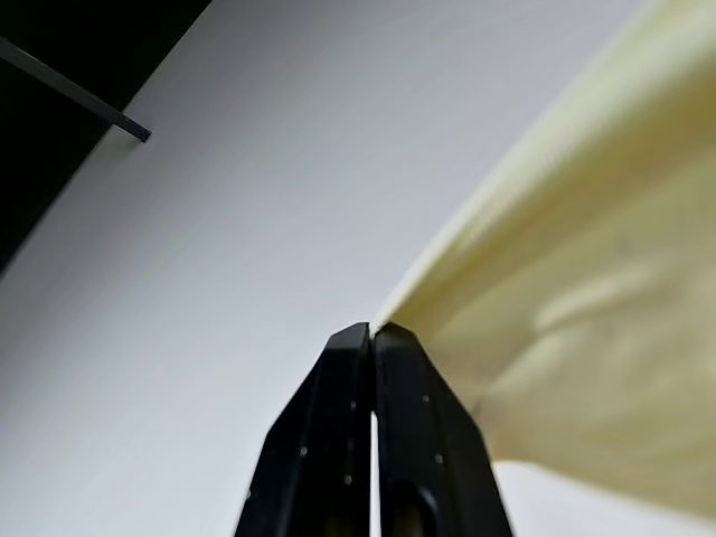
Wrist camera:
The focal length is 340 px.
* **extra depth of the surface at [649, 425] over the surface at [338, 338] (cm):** 7.2
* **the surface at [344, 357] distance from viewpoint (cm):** 7.4
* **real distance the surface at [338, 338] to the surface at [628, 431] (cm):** 15.9
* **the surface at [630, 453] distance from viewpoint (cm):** 15.8
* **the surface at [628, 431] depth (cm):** 15.9
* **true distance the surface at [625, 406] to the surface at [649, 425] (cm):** 1.3
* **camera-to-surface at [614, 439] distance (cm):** 16.0
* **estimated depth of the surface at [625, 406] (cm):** 15.9
